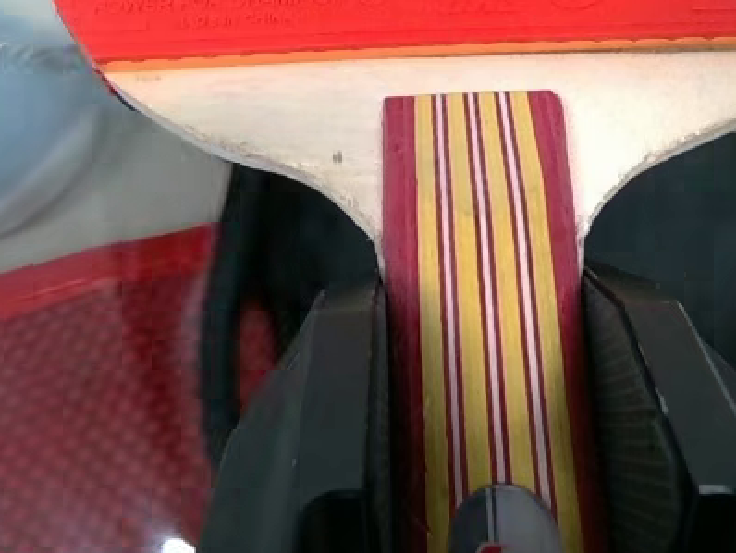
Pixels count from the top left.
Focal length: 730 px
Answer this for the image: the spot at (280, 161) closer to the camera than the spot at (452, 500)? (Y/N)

N

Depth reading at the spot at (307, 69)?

Approx. 10.0 centimetres

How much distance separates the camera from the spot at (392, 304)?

Approx. 8.5 centimetres

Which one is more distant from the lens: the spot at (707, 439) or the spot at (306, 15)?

The spot at (306, 15)

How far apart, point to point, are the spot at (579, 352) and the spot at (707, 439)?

Approx. 2.2 centimetres

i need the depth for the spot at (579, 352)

Approx. 8.2 centimetres

